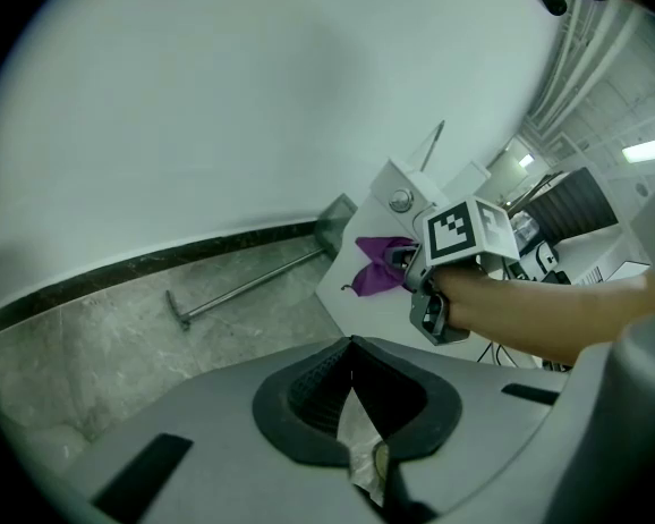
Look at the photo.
more distant of the surface at (x=486, y=244) / the surface at (x=260, y=212): surface at (x=260, y=212)
excess range of the surface at (x=400, y=116) relative to the surface at (x=503, y=295) (centimeters): 38.0
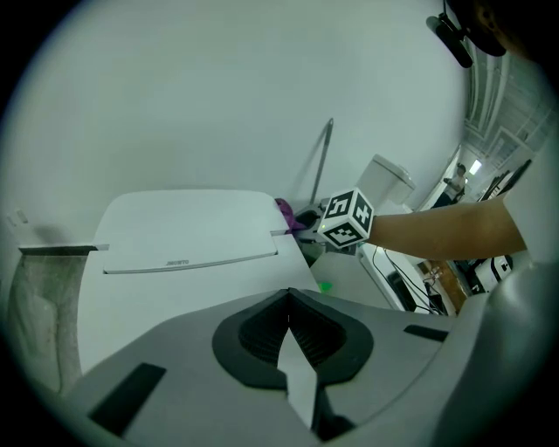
more distant of the surface at (x=356, y=195) / the surface at (x=310, y=177): surface at (x=310, y=177)
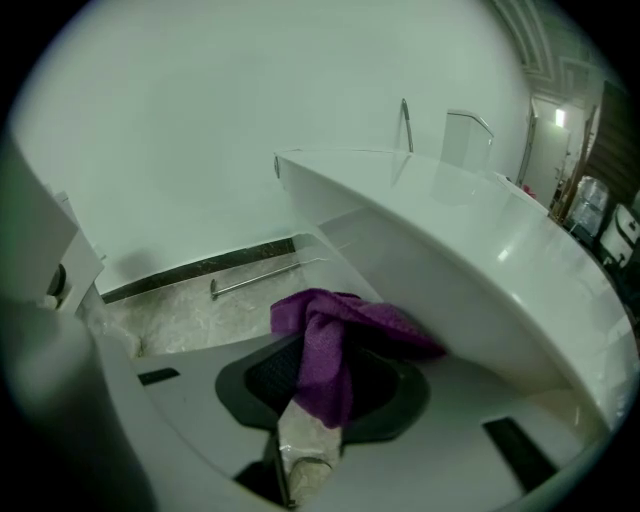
more distant of the surface at (x=228, y=312) / the surface at (x=288, y=227): surface at (x=288, y=227)
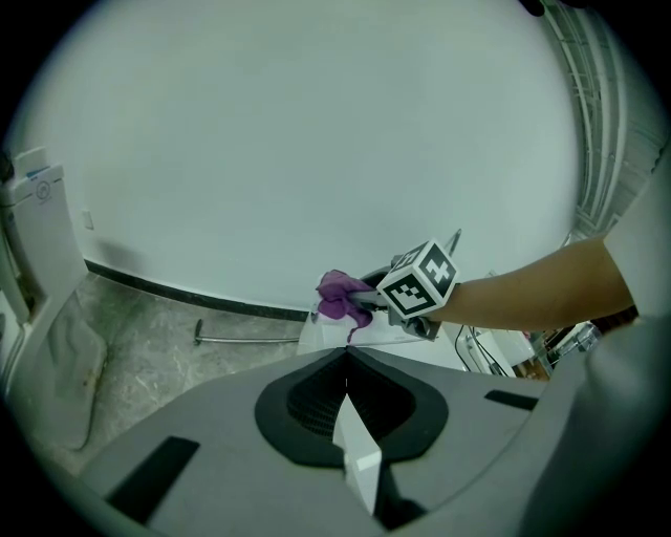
more distant of the surface at (x=291, y=246) / the surface at (x=349, y=270): surface at (x=349, y=270)
